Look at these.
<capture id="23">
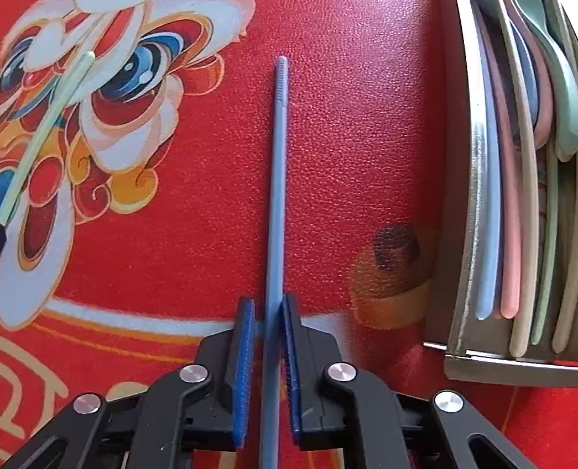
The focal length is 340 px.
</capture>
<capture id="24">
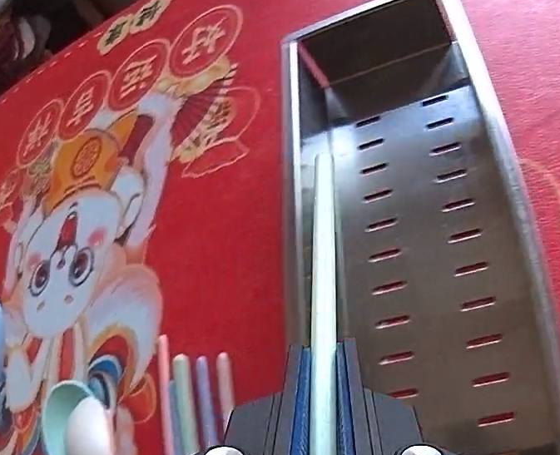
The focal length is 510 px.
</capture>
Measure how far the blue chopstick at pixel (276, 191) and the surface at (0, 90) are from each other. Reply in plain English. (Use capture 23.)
8.4 in or so.
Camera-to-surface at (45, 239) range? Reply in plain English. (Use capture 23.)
Its depth is about 5.3 in.
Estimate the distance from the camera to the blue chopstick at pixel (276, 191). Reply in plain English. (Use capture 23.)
Depth: 5.4 in.
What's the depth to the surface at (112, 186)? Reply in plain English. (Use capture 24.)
It's 14.4 in away.
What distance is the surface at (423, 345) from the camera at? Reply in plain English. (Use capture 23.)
4.9 in from the camera.
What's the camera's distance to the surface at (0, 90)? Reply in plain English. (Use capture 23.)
It's roughly 6.3 in from the lens.
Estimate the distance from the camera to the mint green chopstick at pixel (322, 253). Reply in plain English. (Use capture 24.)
I'd estimate 5.5 in.
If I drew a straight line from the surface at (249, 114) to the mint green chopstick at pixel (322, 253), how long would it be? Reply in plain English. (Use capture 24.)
~7.9 in
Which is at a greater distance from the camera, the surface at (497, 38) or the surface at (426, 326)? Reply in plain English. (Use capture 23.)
Looks like the surface at (497, 38).
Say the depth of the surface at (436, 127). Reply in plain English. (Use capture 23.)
Approximately 5.8 in.
